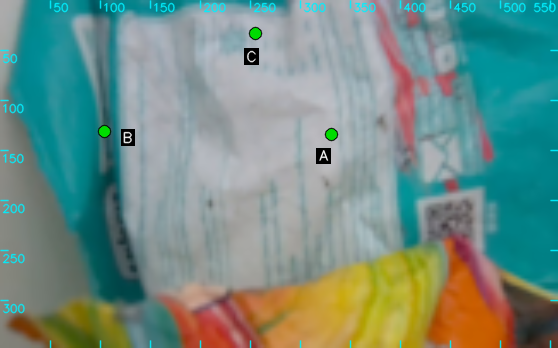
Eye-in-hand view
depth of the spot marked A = 8.5 cm
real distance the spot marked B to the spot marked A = 4.0 cm
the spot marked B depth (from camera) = 8.2 cm
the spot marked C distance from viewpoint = 8.9 cm
